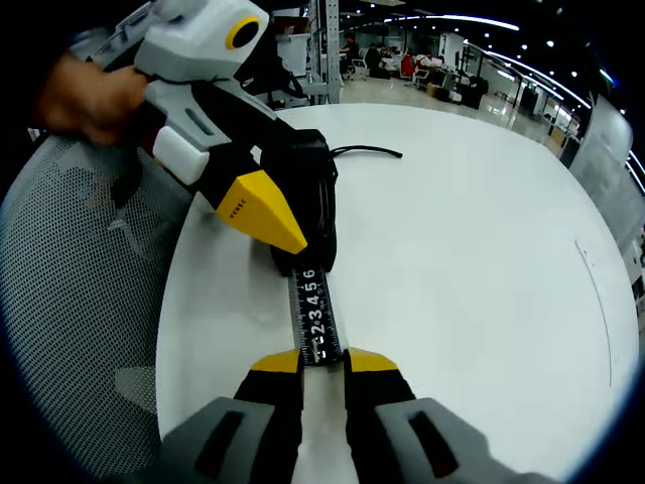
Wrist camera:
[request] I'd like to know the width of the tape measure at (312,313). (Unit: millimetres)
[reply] 25 mm.
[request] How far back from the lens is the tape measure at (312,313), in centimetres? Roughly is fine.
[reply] 13 cm.
